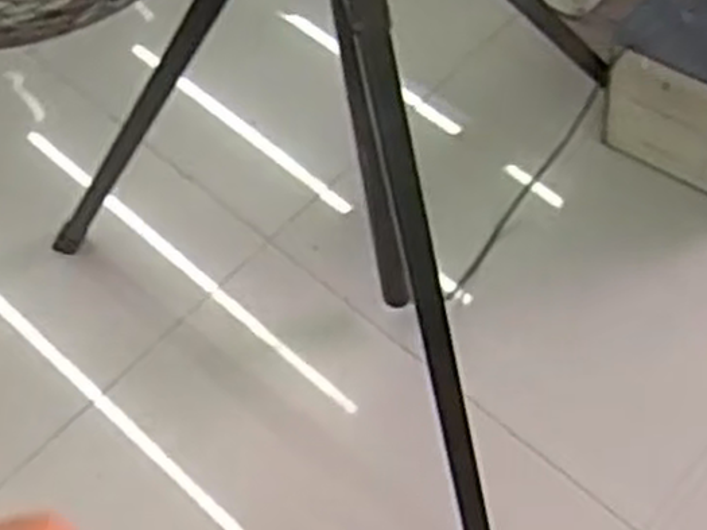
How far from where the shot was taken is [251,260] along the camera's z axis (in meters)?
1.403

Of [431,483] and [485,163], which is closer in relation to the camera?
[431,483]

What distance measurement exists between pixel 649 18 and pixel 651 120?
0.460ft

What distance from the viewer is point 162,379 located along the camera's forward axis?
4.376 feet

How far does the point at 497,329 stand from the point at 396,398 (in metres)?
0.179

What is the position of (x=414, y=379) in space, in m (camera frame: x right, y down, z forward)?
(0.077, 0.144, 1.324)

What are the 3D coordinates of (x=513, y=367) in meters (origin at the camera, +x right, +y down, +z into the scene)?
(0.212, 0.136, 1.382)

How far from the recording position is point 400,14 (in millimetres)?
1514

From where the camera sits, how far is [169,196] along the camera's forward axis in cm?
145.0

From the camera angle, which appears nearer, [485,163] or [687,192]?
[687,192]

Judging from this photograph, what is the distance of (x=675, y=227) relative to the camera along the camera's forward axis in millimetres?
1387

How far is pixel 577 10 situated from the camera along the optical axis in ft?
5.135

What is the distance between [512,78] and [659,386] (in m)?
0.493

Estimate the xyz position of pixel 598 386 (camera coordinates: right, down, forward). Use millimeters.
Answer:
(320, 159, 1353)

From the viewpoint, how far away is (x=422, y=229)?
86.0 centimetres

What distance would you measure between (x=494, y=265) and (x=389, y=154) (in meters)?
0.636

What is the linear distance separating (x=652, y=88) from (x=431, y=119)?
36.7 cm

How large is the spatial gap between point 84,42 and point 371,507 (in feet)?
2.534

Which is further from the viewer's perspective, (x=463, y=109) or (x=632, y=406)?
(x=463, y=109)

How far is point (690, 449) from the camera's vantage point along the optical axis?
4.182ft

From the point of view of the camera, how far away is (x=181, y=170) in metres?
1.447
